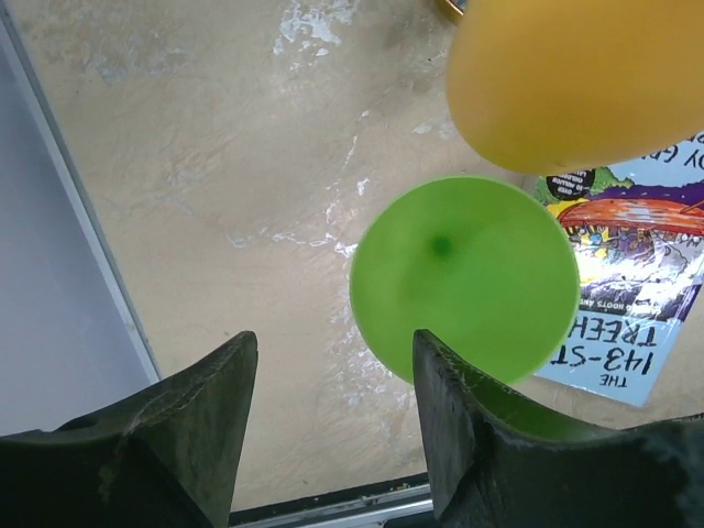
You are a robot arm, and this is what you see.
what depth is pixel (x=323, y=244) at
Estimated at 13.0in.
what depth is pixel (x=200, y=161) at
Estimated at 13.0in.
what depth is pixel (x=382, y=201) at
Estimated at 12.5in.
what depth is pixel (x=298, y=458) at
Estimated at 14.5in.
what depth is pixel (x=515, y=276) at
Estimated at 6.8in.
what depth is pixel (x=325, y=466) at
Estimated at 14.5in.
